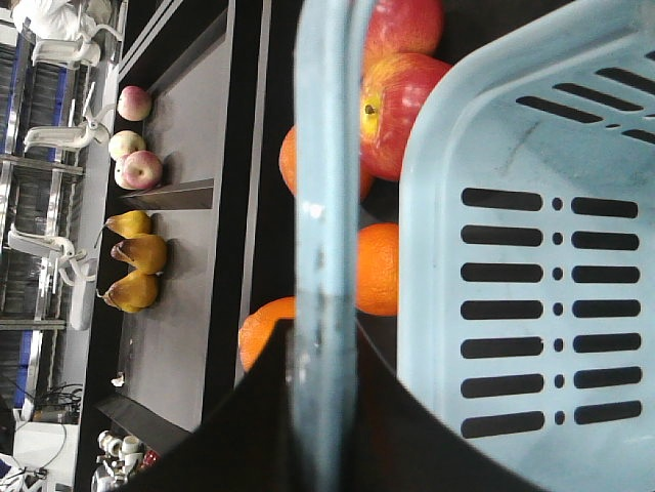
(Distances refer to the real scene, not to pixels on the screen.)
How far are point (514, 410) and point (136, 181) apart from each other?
944 mm

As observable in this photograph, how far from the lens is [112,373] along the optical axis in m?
1.180

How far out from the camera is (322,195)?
0.274 ft

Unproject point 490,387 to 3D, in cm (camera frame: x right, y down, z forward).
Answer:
(7.8, 7.3, 22.8)

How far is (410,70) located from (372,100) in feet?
0.109

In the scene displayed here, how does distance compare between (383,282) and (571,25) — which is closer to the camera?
(571,25)

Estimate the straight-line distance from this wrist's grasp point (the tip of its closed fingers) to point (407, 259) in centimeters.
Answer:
10.8

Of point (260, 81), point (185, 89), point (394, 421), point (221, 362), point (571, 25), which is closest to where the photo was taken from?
point (394, 421)

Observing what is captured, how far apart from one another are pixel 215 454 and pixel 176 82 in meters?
1.099

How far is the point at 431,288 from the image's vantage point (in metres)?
0.222

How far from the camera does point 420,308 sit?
220 mm

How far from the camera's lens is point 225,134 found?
0.642 m

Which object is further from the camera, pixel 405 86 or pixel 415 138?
pixel 405 86

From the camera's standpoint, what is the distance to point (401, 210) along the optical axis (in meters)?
0.223

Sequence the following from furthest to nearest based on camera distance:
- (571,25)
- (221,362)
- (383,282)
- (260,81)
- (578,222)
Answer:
(221,362) > (260,81) > (383,282) > (578,222) > (571,25)

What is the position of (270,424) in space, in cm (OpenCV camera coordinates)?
(-0.7, 2.9, 7.5)

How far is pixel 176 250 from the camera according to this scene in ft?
3.125

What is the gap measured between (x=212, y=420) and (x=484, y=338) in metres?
0.181

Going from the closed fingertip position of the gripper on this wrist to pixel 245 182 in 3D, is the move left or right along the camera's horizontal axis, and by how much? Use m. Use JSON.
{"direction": "left", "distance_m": 0.091}

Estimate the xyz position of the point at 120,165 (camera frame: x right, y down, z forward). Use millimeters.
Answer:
(-435, -129, 1134)

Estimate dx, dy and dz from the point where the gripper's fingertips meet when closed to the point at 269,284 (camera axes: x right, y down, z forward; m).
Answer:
(-0.050, 0.035, 0.423)

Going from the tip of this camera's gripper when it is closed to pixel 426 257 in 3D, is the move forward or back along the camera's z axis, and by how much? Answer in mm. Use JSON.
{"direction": "forward", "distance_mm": 101}

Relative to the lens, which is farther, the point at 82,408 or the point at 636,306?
the point at 82,408

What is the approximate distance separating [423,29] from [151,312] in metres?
0.837

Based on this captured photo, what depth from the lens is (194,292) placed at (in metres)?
0.850

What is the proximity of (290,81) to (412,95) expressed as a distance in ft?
0.876

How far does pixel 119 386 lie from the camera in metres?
1.143
